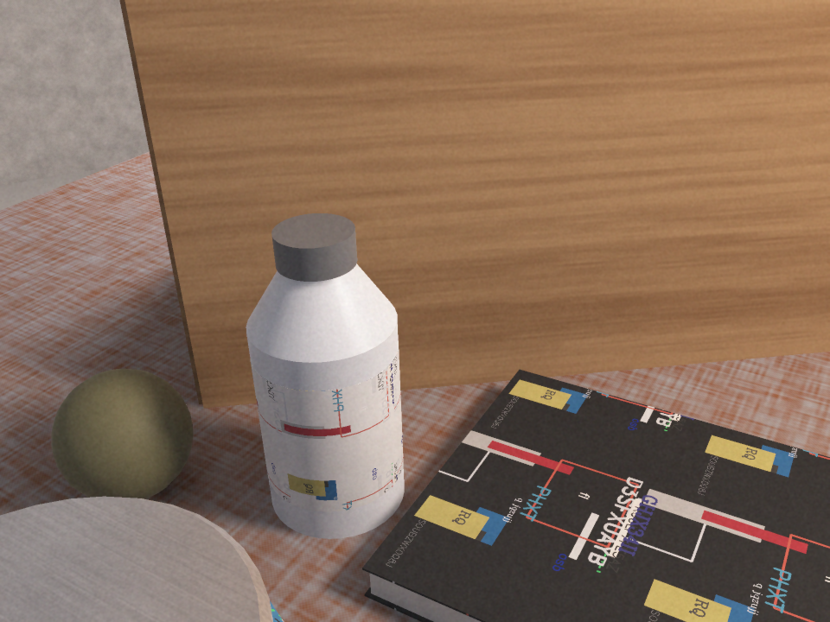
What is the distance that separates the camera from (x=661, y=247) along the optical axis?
1.303ft

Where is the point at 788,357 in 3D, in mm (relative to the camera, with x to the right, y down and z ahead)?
(199, 25, 439)

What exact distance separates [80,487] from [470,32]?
0.243 metres

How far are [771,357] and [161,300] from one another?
1.167 ft

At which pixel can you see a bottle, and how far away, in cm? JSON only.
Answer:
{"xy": [327, 383], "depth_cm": 29.5}

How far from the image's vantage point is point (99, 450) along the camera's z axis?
0.322 m

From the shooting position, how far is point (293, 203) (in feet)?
1.193

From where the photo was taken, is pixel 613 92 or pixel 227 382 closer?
pixel 613 92

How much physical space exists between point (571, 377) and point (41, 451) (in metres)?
0.261

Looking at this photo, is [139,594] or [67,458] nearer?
[139,594]

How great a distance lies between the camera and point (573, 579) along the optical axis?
0.966 feet

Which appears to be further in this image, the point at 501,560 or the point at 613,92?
the point at 613,92

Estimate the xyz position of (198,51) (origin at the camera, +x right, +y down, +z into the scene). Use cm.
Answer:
(-8.6, -10.3, 32.7)

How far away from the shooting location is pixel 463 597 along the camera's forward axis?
0.289m

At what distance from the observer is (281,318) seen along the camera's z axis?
0.294 m

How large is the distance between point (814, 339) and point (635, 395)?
4.24 inches

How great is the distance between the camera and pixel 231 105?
0.339 m

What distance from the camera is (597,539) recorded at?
0.310m
